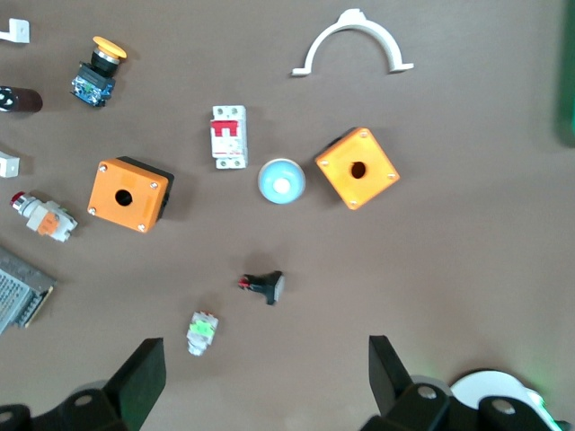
If I'm looking through this camera, how far away is point (x=525, y=329)? Reply in plain English. That's 57.3 cm.
Is it point (x=145, y=190) or point (x=350, y=254) that's farther from the camera? Reply in plain English. Point (x=350, y=254), it's more distant.
Calculate the distance from point (x=525, y=329) to point (x=115, y=214). Reply in plain English. My estimate is 65.6 cm.
